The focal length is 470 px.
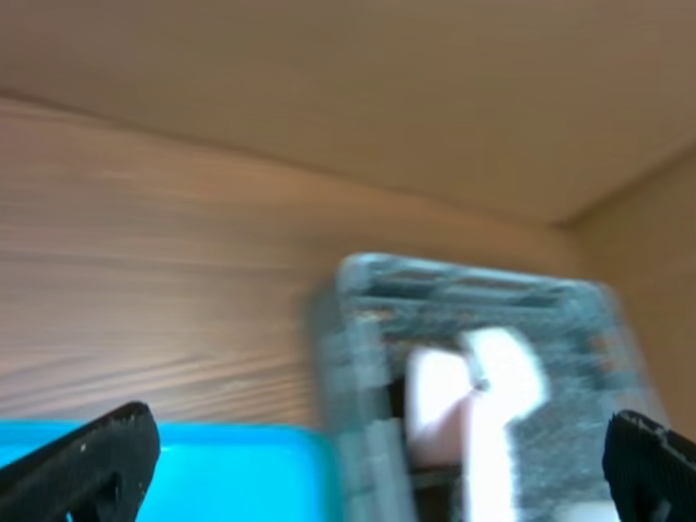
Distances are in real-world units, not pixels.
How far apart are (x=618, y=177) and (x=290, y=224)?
0.61 m

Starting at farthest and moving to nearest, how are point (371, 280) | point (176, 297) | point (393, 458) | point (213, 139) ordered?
1. point (213, 139)
2. point (371, 280)
3. point (176, 297)
4. point (393, 458)

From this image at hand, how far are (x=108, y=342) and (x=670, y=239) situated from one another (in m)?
0.86

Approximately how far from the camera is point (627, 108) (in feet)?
2.08

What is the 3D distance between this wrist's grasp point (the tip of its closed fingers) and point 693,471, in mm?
54

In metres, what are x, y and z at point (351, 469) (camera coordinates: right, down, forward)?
(0.004, 0.194, 0.437)

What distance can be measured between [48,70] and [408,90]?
1.176 ft

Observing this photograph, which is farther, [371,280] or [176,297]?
[371,280]

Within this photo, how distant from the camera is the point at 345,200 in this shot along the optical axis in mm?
657

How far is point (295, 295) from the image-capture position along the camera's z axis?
1.783 feet

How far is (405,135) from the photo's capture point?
0.62 meters

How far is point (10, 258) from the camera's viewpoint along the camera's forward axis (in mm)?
411

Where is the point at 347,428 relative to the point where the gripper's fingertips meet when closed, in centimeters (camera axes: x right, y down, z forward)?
(-0.6, 12.5, 35.3)

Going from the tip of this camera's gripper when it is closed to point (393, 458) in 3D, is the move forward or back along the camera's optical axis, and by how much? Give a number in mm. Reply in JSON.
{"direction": "forward", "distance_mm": 305}

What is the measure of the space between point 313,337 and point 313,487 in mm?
149

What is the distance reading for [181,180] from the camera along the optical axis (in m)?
0.53

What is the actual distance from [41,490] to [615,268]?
971mm

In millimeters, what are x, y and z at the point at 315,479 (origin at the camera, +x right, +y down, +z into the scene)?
(-31, 210, 454)

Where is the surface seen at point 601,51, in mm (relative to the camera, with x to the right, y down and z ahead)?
(299, -248, 532)

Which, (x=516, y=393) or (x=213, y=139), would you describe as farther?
(x=213, y=139)

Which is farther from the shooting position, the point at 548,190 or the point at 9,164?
the point at 548,190

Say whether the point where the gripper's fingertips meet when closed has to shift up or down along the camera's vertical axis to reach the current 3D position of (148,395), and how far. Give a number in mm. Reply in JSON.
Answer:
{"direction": "down", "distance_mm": 82}

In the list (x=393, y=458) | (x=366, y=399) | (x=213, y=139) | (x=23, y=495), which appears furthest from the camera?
(x=213, y=139)

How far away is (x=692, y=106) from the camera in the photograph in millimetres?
657

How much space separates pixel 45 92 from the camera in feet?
1.56

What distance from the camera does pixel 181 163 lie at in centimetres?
54.3

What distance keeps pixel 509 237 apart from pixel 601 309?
0.662 ft
